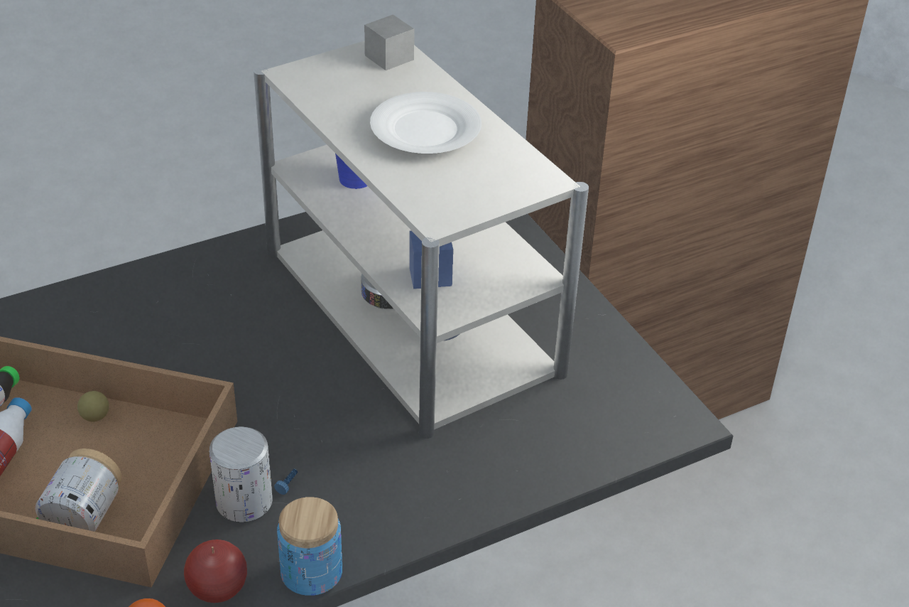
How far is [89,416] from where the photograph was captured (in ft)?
6.26

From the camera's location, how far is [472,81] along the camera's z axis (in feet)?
13.77

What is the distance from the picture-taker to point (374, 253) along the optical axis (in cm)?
195.7

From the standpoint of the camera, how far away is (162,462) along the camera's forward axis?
1877 mm

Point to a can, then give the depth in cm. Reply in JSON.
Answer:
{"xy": [241, 474], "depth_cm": 174.0}

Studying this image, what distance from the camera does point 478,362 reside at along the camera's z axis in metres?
2.03

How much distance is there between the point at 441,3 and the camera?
4560 mm

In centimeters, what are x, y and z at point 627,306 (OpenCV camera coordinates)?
(34.0, 0.6, 271.3)

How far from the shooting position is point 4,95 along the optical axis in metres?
4.06

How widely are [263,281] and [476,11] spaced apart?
255.1 cm

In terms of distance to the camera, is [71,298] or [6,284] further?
[6,284]

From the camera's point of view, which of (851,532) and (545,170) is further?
(851,532)

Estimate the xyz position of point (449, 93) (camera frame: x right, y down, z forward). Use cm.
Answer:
(-0.8, -30.1, 197.7)

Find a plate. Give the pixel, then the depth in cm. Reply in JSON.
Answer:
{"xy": [425, 122], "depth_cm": 191.1}

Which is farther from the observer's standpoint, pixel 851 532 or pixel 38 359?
pixel 851 532

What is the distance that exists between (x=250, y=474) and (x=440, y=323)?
322 millimetres

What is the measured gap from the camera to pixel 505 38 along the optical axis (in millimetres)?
4399

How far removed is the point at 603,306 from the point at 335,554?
2.200 feet

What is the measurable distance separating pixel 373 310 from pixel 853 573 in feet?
4.21
